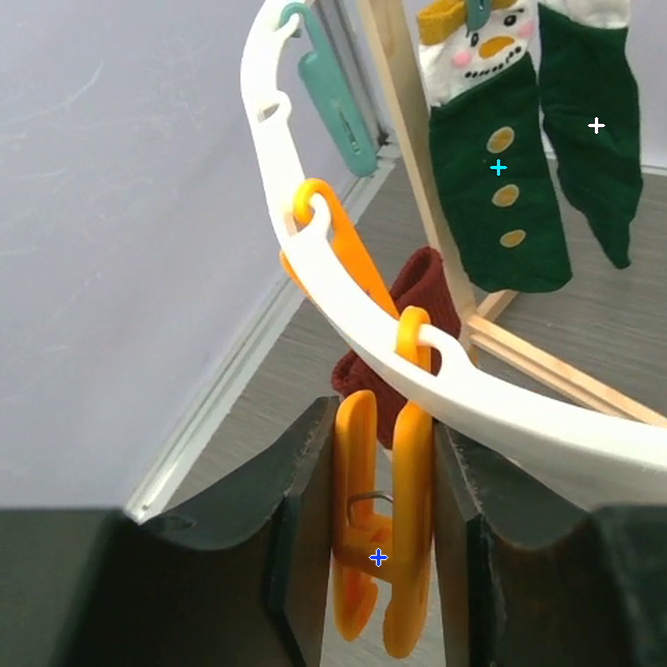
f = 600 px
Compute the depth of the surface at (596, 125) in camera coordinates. about 400 mm
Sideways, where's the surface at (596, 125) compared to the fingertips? 140 mm right
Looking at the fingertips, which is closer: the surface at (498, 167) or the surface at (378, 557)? the surface at (378, 557)
